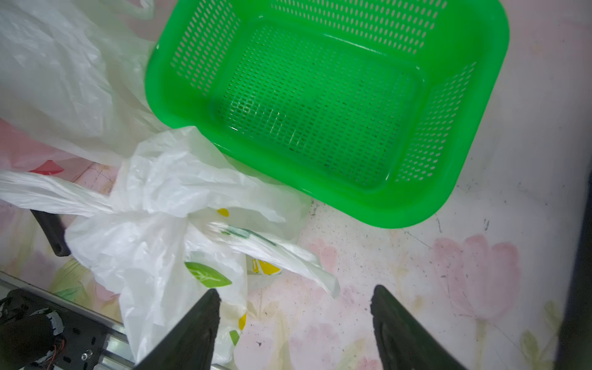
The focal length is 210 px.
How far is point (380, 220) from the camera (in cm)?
20.4
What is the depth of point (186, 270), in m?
0.175
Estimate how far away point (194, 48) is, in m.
0.295
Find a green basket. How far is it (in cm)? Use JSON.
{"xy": [338, 93], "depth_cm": 31.8}
